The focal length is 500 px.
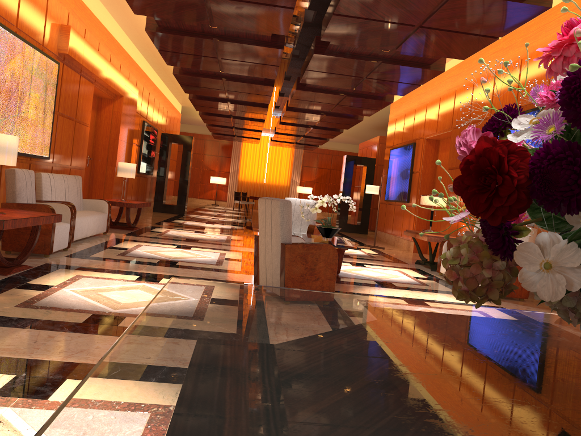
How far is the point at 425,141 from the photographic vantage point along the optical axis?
11545 millimetres

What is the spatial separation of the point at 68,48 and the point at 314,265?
5414mm

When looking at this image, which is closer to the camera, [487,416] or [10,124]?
[487,416]

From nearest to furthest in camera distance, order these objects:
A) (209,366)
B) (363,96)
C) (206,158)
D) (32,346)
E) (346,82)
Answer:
(209,366), (32,346), (346,82), (363,96), (206,158)

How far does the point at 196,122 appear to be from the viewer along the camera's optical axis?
85.7 feet

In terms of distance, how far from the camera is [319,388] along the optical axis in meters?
0.71

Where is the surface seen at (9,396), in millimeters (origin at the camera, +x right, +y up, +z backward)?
(-1229, -868, -2198)

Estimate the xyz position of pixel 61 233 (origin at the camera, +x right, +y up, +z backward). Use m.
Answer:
(-2.70, -0.42, -5.93)

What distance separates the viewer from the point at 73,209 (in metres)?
6.68

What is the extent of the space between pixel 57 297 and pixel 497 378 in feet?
12.6

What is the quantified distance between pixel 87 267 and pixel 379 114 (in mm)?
14044

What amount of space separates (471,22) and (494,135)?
229 inches

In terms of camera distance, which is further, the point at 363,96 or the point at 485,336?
the point at 363,96

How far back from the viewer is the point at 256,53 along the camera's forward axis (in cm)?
833

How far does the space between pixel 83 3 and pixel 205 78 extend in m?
2.91

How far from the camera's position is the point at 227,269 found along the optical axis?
623 centimetres

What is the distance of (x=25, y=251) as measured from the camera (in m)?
5.02

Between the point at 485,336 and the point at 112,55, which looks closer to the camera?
the point at 485,336

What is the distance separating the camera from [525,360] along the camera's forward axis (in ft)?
3.17

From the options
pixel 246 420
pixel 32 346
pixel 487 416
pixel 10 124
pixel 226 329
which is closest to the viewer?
pixel 246 420

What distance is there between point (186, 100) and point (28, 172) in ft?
45.7

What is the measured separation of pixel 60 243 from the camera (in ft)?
19.5

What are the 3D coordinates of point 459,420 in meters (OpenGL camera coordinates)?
(0.22, -0.29, -0.65)
